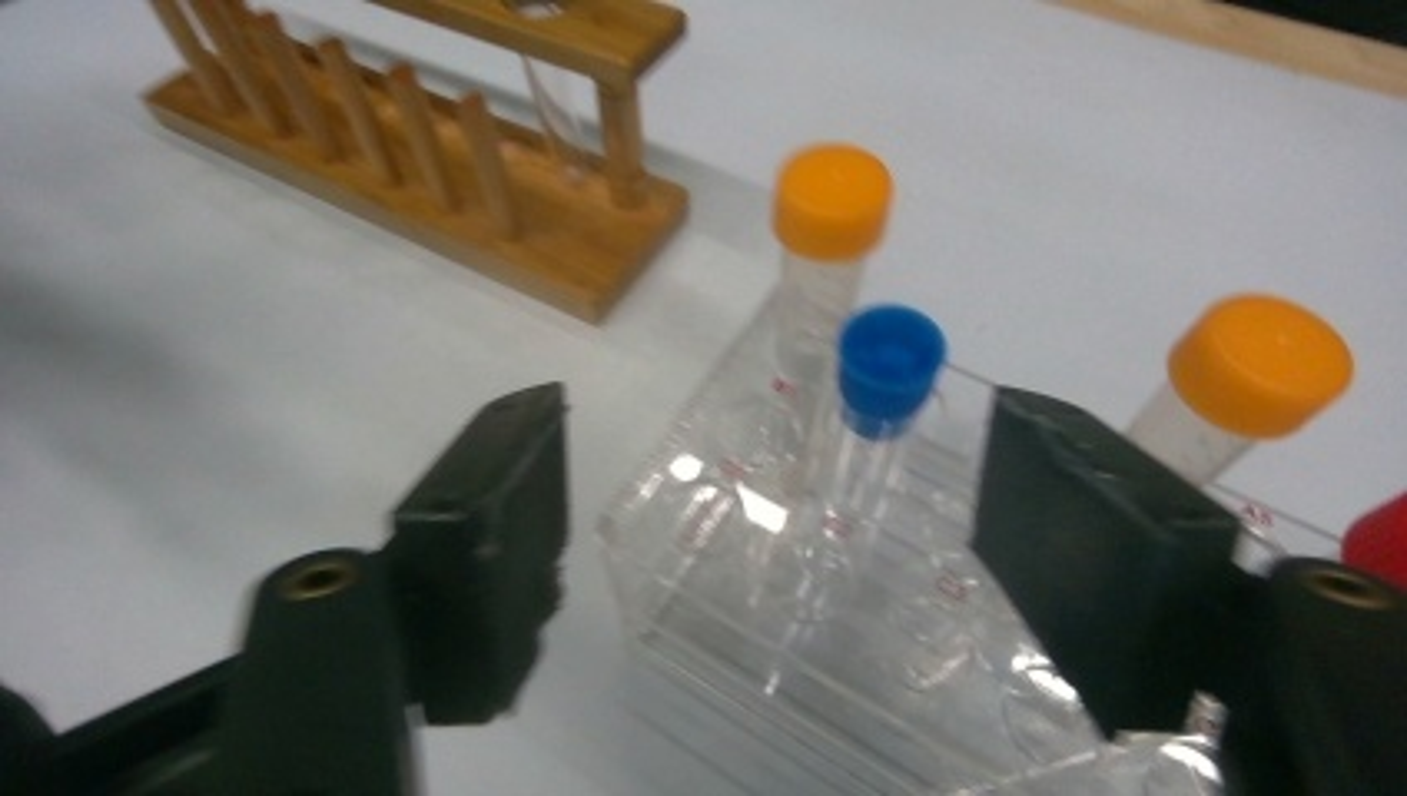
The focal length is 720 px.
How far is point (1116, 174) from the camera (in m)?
0.315
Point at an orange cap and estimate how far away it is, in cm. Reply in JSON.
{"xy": [1262, 359], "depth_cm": 10.6}
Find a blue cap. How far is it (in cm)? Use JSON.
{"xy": [890, 339], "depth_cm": 11.2}
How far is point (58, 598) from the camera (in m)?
0.204
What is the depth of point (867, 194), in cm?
12.5
